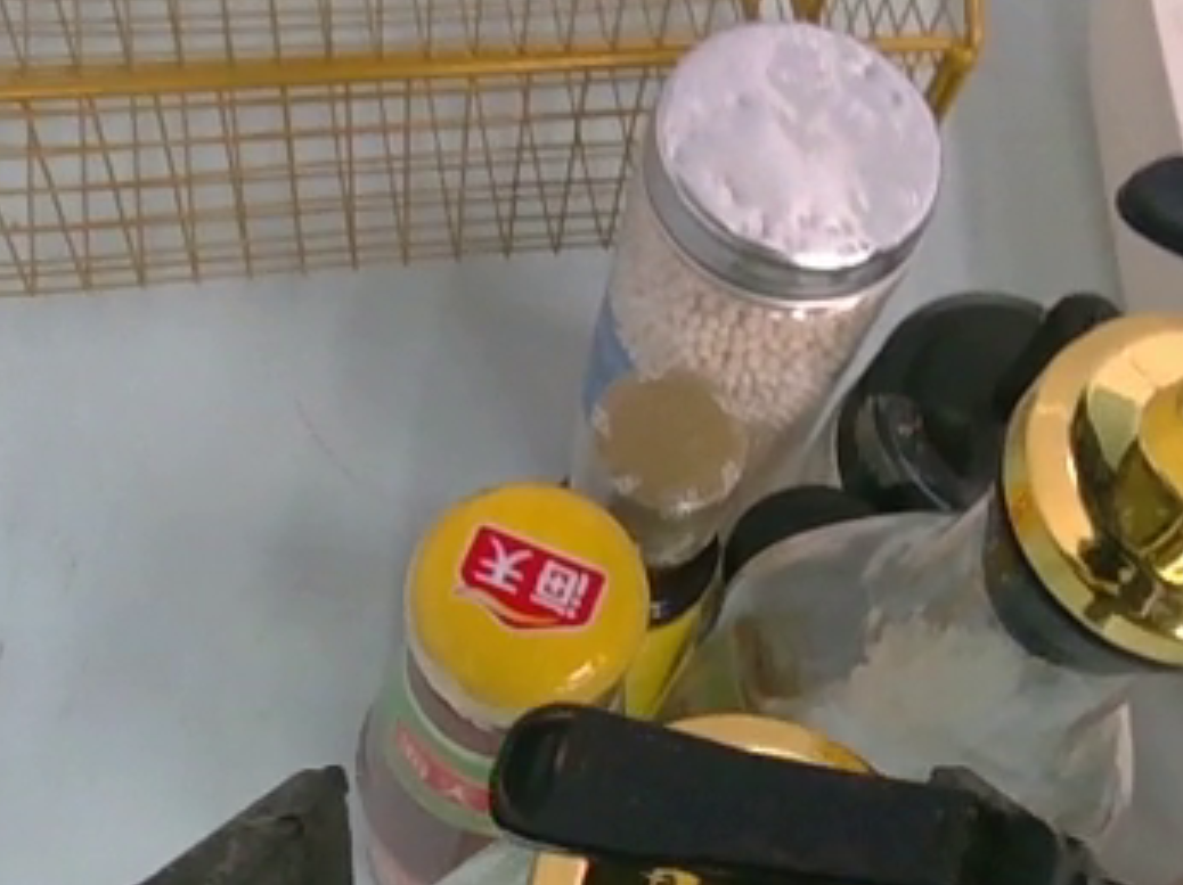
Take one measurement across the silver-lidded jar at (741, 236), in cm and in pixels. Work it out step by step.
Actual span ≈ 5.4 cm
Edge pixels: (629, 181), (880, 306)
Apparent span = √((880 − 629)² + (306 − 181)²) = 280 px
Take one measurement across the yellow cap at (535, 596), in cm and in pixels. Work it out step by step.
Actual span ≈ 3.2 cm
Edge pixels: (408, 620), (644, 577)
Apparent span = √((644 − 408)² + (620 − 577)²) = 240 px
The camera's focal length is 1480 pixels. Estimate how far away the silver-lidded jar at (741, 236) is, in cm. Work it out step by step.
Depth = focal length × actual span ÷ apparent span = 1480 × 5.4 ÷ 280 = 28.5 cm
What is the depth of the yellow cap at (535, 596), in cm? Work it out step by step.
Depth = focal length × actual span ÷ apparent span = 1480 × 3.2 ÷ 240 = 19.7 cm
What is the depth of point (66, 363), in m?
0.402
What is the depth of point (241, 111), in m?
0.433
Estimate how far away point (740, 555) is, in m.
0.301
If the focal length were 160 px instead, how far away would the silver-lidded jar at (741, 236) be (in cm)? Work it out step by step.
Depth = focal length × actual span ÷ apparent span = 160 × 5.4 ÷ 280 = 3.1 cm
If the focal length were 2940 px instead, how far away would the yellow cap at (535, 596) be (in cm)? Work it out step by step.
Depth = focal length × actual span ÷ apparent span = 2940 × 3.2 ÷ 240 = 39.2 cm
